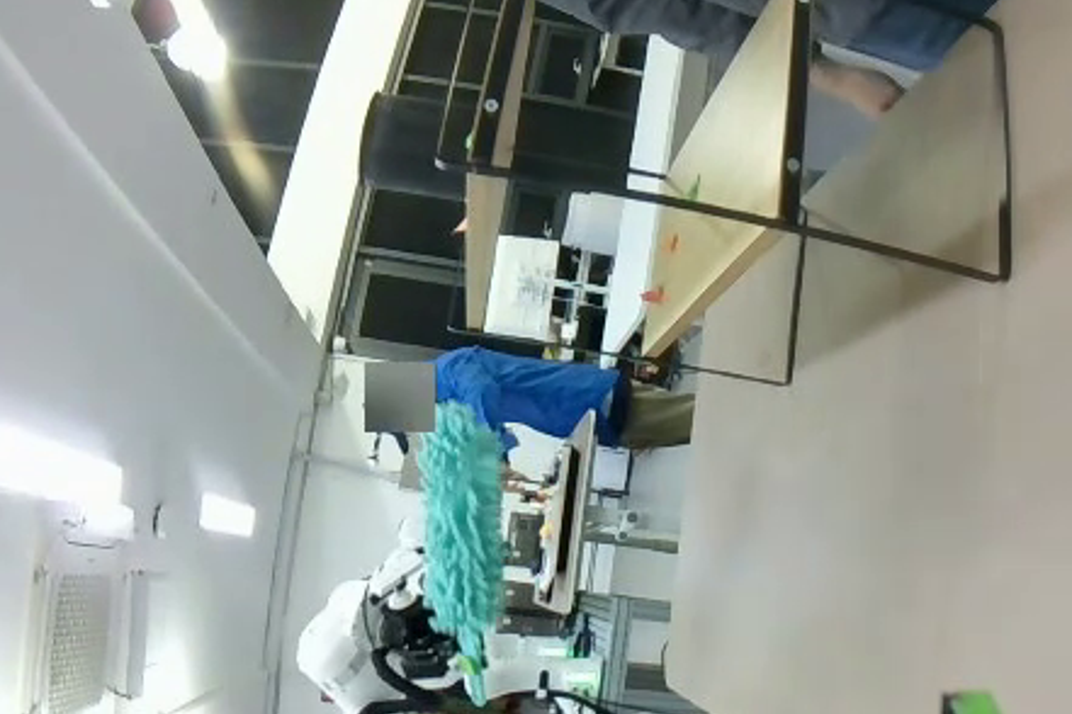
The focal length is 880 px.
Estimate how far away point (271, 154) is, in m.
5.281
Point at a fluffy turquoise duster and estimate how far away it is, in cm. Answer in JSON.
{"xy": [460, 460], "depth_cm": 87.6}
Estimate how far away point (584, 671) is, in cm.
242.6
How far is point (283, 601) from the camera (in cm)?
541.0
